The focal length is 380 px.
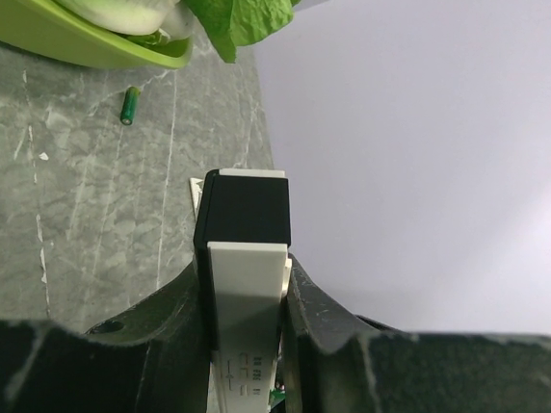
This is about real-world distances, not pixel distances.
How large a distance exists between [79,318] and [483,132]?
0.762 m

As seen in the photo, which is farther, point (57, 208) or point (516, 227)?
point (516, 227)

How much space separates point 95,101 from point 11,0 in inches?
5.70

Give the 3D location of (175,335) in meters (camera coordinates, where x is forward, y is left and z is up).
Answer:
(0.075, 0.020, -0.026)

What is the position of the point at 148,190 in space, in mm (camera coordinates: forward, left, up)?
(368, 125, 16)

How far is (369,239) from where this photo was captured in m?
0.793

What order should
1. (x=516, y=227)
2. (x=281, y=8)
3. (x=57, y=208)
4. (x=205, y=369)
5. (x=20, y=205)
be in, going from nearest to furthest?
(x=205, y=369) < (x=20, y=205) < (x=57, y=208) < (x=281, y=8) < (x=516, y=227)

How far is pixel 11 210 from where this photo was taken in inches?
8.88

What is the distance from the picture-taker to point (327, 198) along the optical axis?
0.827 metres

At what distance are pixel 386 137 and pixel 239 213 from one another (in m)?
0.762

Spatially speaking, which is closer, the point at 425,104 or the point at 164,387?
the point at 164,387

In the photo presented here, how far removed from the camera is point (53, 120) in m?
0.272

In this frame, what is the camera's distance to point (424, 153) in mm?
774

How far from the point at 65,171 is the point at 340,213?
0.618 meters

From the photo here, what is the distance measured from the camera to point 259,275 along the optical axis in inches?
3.68

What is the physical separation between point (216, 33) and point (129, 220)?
0.173 m

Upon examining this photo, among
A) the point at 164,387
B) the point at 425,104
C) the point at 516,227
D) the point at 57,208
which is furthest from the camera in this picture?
the point at 425,104

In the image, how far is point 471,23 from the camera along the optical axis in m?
0.767

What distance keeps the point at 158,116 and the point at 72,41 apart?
0.609 ft

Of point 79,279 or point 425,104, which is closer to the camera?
point 79,279

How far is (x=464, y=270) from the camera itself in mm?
734

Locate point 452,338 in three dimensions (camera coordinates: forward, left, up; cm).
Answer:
(3.4, -1.6, -1.2)

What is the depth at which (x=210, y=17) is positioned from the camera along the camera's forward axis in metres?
0.276
